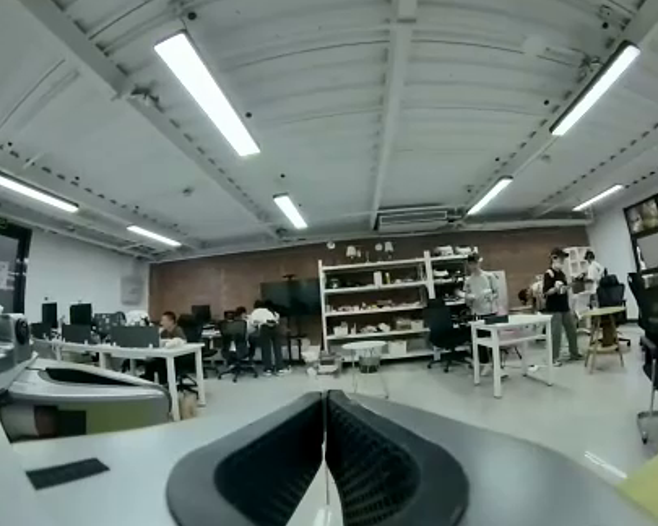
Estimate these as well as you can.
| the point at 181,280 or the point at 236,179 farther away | point at 181,280 |
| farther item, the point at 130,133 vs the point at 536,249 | point at 536,249 |
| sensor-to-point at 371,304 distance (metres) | 4.45 |
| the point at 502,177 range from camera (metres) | 2.69 |
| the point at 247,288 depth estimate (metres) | 4.71 |
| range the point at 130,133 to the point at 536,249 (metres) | 6.77 |
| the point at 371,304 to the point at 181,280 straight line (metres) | 4.02 |
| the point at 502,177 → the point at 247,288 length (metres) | 4.61 |
